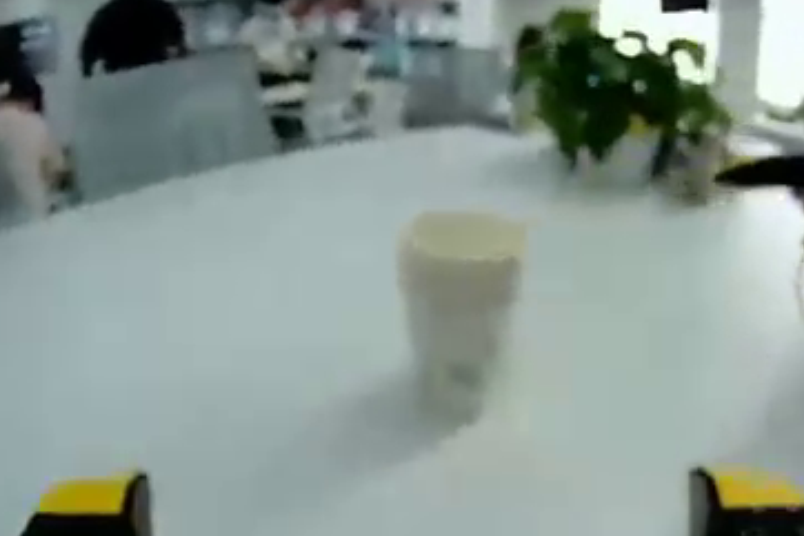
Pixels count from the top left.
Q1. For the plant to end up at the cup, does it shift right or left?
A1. left

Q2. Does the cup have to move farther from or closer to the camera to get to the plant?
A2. farther

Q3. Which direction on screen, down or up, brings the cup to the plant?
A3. up

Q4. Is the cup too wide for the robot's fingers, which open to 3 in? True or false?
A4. false

